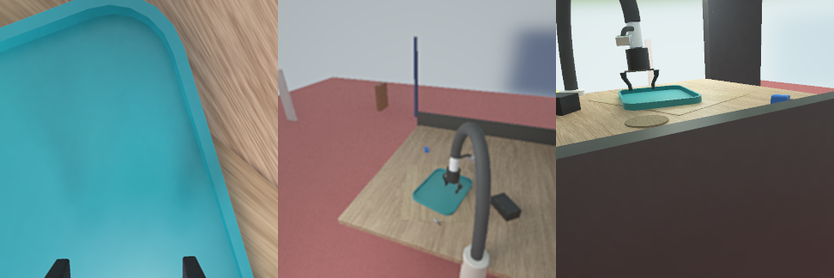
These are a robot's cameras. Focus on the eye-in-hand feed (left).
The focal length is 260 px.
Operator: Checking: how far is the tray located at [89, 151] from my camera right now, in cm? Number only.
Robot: 16.5
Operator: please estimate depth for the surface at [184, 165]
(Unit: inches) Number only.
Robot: 6.4
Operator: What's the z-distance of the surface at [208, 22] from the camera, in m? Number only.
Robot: 0.153
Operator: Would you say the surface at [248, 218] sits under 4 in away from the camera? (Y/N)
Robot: N
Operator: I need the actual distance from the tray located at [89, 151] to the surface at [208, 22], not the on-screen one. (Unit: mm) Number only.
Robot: 106
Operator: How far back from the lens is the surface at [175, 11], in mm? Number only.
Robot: 153
